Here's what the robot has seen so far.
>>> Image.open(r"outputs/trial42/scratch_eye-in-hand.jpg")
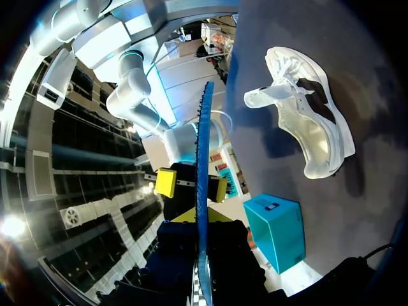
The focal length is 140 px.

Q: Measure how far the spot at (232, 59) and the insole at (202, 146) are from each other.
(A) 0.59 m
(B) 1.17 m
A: A
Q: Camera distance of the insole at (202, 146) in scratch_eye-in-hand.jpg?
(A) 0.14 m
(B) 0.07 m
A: B
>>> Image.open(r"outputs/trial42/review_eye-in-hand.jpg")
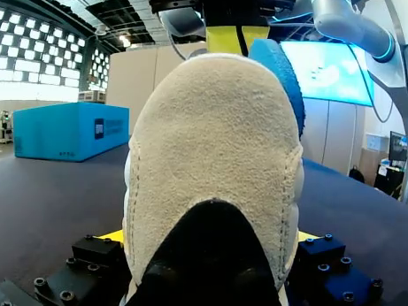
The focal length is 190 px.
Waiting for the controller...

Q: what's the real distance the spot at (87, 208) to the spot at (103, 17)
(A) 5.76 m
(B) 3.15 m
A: A
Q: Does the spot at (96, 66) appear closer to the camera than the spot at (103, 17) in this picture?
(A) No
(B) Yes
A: A
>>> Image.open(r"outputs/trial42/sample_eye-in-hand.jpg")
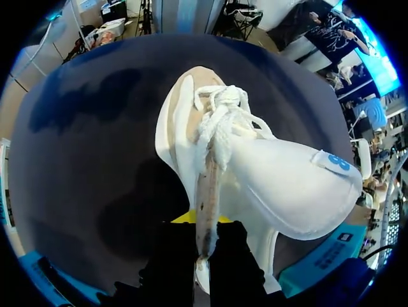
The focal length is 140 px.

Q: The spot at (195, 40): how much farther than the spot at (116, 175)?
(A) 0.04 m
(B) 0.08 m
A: B
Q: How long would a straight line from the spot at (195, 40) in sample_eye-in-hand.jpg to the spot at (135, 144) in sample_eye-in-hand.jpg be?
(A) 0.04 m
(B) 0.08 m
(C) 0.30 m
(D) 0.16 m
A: C
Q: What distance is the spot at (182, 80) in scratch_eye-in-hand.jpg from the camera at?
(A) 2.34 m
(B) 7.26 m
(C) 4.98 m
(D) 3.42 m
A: A
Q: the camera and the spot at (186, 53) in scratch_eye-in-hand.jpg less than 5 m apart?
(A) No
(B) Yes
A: B
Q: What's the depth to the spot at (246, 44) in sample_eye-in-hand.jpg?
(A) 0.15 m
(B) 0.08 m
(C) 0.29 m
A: C
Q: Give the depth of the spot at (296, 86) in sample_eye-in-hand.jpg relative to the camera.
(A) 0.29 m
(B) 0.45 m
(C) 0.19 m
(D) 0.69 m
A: A
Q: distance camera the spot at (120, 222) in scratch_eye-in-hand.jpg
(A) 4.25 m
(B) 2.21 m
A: A
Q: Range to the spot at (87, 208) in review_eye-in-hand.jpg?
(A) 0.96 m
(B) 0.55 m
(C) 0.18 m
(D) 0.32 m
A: C
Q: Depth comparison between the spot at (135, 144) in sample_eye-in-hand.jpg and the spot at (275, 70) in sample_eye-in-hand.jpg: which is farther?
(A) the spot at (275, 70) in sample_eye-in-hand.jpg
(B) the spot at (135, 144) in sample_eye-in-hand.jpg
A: A
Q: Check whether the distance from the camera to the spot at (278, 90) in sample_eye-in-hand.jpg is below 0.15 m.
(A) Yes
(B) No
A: B
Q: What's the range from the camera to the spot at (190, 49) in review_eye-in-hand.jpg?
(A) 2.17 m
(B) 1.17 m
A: A
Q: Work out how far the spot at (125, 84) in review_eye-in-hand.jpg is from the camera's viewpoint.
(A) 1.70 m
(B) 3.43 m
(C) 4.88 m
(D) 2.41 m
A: D
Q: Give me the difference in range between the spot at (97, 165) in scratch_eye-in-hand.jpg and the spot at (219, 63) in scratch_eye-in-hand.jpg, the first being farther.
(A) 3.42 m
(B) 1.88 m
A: B
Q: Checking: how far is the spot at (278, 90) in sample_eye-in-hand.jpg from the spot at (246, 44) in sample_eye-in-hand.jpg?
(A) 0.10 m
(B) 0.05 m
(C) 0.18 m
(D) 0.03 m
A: C
